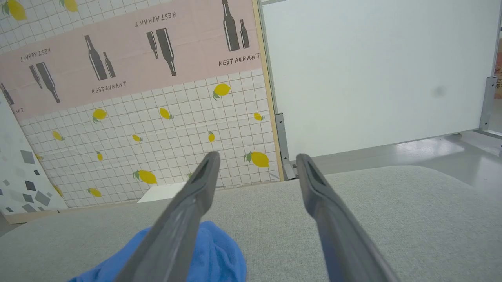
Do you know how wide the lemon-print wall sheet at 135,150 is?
Approximately 0.466 metres.
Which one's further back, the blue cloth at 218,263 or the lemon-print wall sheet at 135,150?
The lemon-print wall sheet.
